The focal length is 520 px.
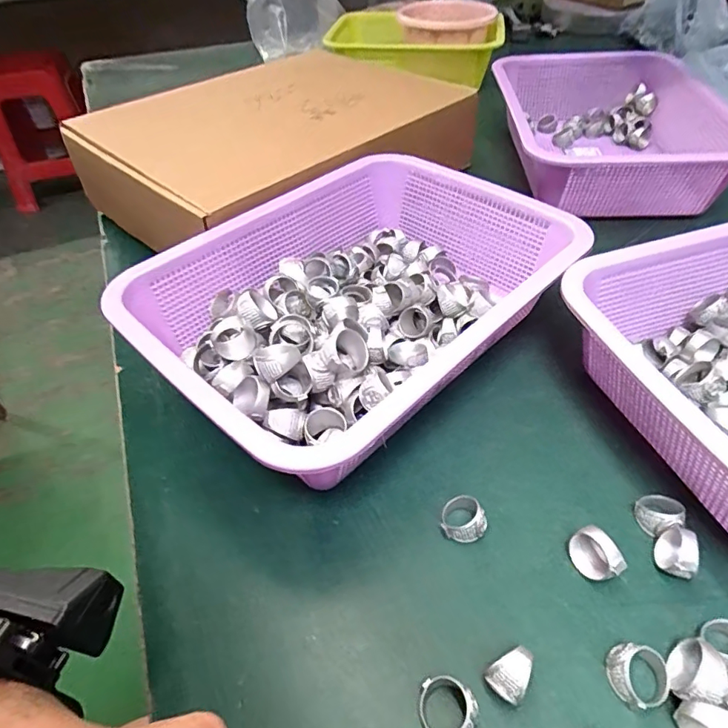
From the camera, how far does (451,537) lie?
30.2 centimetres

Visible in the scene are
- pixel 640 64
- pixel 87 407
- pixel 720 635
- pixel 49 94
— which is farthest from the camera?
pixel 49 94

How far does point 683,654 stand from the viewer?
250 mm

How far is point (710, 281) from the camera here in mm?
387

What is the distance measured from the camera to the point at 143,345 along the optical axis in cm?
30.8

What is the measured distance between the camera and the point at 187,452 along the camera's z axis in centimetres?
35.1

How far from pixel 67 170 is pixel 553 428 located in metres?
1.991

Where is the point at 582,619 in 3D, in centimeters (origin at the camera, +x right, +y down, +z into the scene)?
(11.4, 13.4, 27.1)

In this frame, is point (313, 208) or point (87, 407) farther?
point (87, 407)

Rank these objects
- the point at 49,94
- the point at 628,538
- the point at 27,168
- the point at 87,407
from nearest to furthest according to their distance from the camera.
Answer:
1. the point at 628,538
2. the point at 87,407
3. the point at 49,94
4. the point at 27,168

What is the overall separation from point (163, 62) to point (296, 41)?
0.262m

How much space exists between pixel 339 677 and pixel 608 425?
23.9 centimetres

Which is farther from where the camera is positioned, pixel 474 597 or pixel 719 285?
pixel 719 285

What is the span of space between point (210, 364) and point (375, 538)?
0.537ft

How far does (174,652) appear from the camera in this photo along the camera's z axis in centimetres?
26.9

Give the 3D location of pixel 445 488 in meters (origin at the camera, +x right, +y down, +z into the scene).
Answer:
(0.052, 0.079, 0.326)

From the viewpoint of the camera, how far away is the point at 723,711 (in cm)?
22.1

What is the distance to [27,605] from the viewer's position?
0.222 metres

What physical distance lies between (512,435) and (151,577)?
244mm

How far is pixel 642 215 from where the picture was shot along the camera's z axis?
20.94 inches

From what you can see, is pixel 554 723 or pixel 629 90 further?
pixel 629 90

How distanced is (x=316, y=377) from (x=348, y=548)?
102 millimetres

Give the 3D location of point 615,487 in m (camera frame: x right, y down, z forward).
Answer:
(0.159, 0.078, 0.326)
